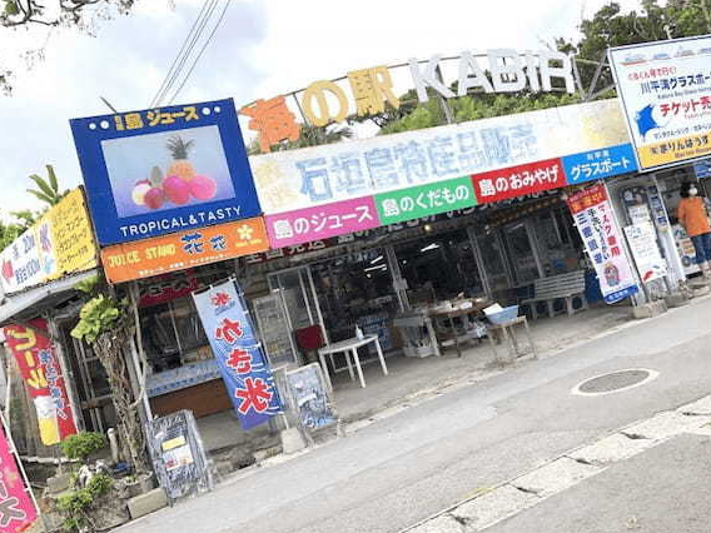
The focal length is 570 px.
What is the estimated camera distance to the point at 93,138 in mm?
8163

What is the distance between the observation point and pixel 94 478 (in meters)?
7.50

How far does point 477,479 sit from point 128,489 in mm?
5102

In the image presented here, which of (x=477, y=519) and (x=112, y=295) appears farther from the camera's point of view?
(x=112, y=295)

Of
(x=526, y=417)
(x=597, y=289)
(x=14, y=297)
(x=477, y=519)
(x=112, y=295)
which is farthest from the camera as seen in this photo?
(x=597, y=289)

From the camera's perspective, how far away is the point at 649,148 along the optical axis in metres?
12.2

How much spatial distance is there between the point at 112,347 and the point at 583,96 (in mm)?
10951

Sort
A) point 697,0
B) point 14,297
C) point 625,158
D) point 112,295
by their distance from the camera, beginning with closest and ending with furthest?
point 112,295 → point 14,297 → point 625,158 → point 697,0

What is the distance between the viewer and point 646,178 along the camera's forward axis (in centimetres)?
1333

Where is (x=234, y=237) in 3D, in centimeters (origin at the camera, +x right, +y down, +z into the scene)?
(-186, -45, 884)

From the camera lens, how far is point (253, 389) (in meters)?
8.69

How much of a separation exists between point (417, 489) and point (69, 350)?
1047 centimetres

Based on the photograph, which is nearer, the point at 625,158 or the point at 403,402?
the point at 403,402

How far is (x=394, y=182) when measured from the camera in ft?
33.4

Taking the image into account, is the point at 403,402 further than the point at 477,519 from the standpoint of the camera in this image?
Yes

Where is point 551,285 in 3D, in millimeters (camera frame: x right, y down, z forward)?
(4996, 495, 14656)

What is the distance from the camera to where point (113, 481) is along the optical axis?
25.5 ft

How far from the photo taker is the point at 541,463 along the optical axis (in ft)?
17.1

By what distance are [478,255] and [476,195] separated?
6083 millimetres

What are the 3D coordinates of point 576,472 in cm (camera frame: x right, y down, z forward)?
(186, 174, 484)

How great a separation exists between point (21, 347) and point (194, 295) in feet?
17.5

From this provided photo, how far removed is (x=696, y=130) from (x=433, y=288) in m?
7.87

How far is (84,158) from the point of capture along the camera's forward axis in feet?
26.4
